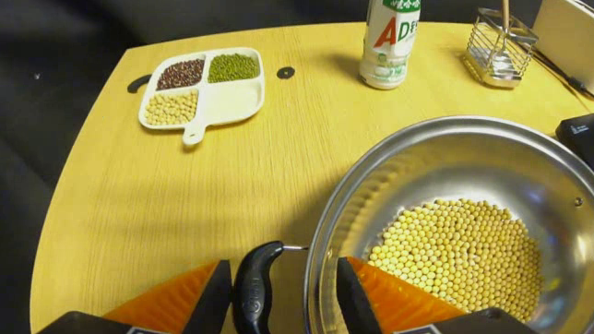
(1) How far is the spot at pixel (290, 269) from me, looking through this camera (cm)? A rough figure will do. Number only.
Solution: 22
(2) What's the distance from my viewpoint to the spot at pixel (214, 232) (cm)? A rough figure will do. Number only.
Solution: 24
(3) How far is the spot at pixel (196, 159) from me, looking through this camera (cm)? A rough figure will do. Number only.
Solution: 29
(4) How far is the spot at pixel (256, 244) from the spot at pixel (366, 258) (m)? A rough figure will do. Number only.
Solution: 0.09
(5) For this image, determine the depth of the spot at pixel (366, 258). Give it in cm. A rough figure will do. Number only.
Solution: 22
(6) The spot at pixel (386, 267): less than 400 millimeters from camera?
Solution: Yep
